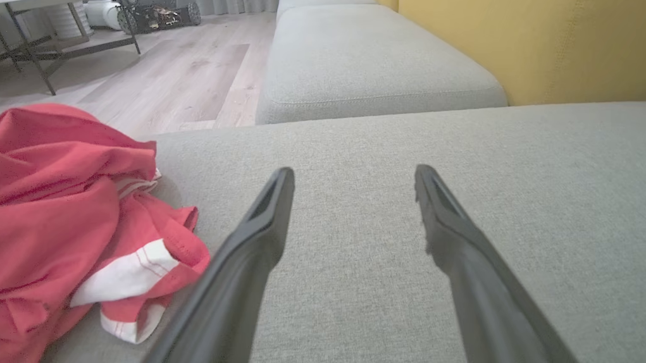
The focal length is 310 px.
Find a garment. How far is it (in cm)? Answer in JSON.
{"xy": [42, 211], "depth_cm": 18.9}
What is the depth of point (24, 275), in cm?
18.2
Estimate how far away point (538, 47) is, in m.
0.641
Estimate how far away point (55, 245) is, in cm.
19.5
